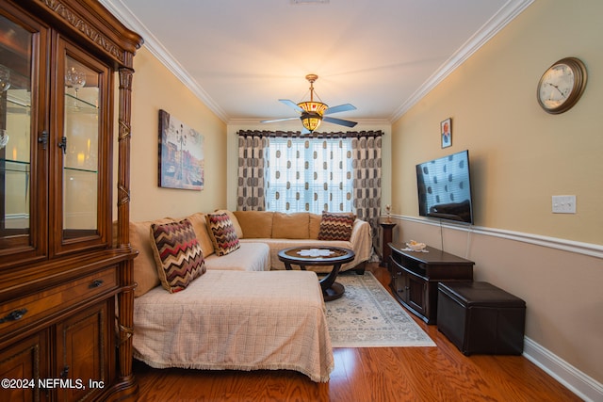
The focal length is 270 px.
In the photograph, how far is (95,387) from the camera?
1.37 metres

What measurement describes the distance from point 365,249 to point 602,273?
2.73 meters

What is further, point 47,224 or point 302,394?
point 302,394

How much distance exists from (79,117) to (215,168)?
10.3ft

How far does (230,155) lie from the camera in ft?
16.7

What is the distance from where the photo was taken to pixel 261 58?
2834 mm

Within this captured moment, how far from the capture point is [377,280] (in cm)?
381

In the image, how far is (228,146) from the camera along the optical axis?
200 inches

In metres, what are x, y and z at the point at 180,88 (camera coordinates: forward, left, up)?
(3.20, 1.43, 1.34)

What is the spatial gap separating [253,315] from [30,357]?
0.99 m

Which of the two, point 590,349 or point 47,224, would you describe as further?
point 590,349

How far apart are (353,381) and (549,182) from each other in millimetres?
1850

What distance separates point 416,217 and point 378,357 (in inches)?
94.3

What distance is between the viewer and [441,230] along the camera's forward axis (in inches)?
125

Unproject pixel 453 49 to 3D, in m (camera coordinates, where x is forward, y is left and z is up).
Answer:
(2.66, -1.50, 1.49)

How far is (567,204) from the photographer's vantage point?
5.55 ft

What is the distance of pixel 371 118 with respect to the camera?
494cm

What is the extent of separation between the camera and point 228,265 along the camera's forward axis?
2.71 m

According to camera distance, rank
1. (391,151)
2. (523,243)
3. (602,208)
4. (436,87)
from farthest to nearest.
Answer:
(391,151) > (436,87) > (523,243) > (602,208)

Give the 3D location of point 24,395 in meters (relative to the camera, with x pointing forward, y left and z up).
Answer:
(1.04, 1.06, -0.75)

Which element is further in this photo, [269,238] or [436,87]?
[269,238]

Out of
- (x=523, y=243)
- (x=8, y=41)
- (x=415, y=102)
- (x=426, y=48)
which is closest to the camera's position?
(x=8, y=41)

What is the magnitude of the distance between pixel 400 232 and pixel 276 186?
235cm
